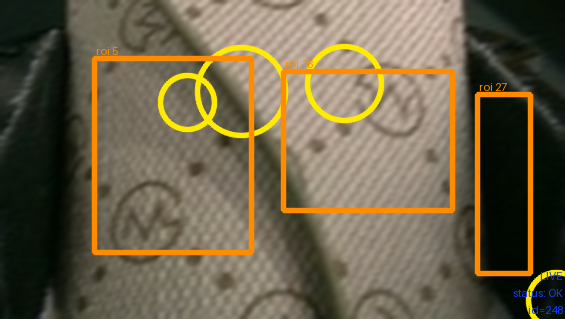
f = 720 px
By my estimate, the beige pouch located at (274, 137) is 3.3 inches from the camera.
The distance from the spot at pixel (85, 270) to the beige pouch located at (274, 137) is 1.1 inches.
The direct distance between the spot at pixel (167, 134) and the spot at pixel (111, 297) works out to 0.8 inches.
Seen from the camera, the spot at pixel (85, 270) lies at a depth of 3.3 inches.
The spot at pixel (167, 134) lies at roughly 3.3 inches from the camera.
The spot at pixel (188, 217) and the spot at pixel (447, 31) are 1.7 inches apart.
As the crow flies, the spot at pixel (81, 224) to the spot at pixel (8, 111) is 0.7 inches.
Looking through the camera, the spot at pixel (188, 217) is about 3.2 inches away.
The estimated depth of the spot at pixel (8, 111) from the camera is 3.1 inches.
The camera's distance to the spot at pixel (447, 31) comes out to 3.8 inches.
